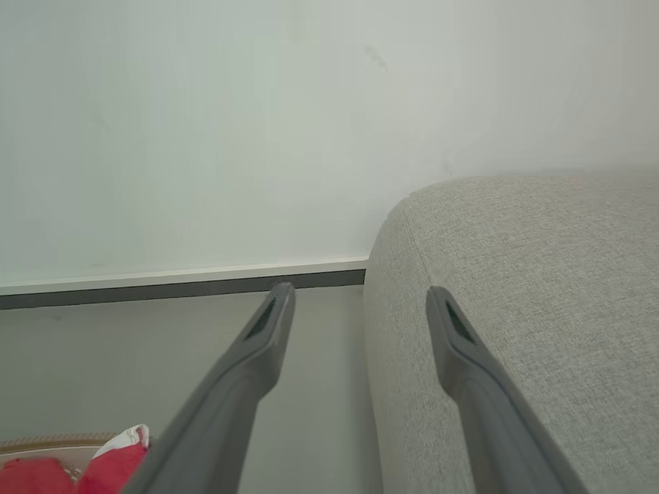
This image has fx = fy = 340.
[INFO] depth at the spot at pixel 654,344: 14.4cm.
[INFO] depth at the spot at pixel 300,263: 69.7cm.
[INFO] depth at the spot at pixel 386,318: 27.7cm.
